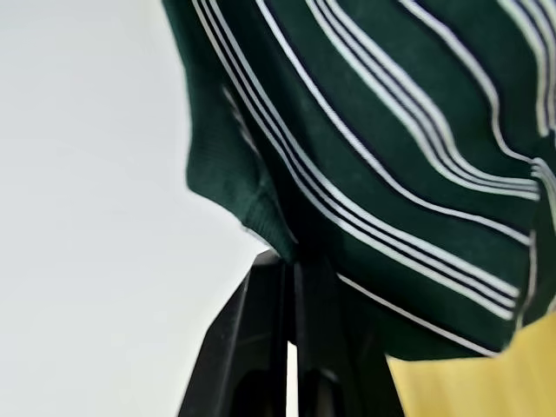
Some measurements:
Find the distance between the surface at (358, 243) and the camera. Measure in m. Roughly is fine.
0.10 metres
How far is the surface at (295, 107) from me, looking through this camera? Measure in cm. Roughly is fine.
10 centimetres
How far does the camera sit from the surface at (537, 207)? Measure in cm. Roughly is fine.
12 centimetres
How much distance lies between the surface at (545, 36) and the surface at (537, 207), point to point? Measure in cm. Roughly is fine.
7 centimetres
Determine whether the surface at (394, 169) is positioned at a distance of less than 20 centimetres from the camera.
yes
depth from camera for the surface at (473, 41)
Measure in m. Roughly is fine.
0.11 metres
